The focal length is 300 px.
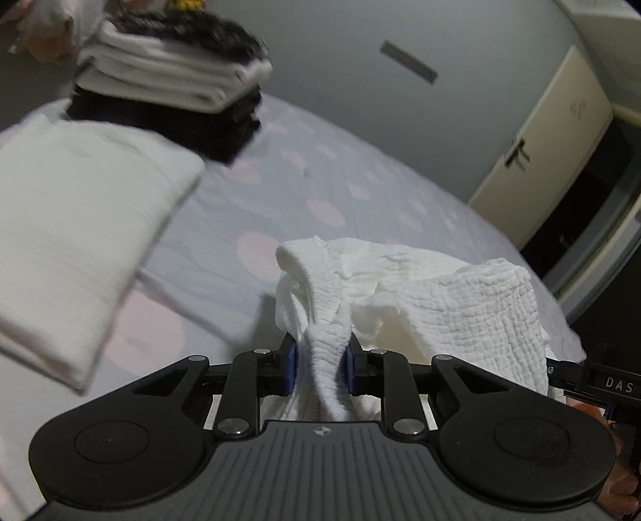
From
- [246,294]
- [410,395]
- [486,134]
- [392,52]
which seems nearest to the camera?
[410,395]

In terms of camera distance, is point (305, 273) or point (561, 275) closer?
point (305, 273)

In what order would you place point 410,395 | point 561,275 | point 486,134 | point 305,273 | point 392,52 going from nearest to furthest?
point 410,395, point 305,273, point 392,52, point 486,134, point 561,275

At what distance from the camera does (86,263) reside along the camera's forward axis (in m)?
0.167

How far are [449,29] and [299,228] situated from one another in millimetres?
1978

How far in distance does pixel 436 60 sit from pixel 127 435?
2.165m

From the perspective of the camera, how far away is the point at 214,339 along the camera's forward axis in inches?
8.79

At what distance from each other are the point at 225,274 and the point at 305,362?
17.9 centimetres

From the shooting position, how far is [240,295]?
271 millimetres

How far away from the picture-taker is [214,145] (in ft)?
1.343

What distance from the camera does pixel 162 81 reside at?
0.303 metres

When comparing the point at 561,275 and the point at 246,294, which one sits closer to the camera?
the point at 246,294

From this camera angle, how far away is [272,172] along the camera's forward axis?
49.2cm

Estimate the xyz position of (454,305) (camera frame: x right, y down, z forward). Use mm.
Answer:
(77, 22, 161)

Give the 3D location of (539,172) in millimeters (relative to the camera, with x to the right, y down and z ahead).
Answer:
(1701, -745, 1798)

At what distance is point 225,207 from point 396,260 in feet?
0.829

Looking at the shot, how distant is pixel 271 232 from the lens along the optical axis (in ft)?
1.207

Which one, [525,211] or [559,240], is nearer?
[525,211]

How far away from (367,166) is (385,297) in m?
0.760

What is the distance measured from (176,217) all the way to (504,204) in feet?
7.714

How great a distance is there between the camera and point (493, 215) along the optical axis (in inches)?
80.68

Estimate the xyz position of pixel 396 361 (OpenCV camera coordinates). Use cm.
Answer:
(2.6, 3.3, 9.9)

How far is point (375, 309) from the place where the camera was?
0.506 feet
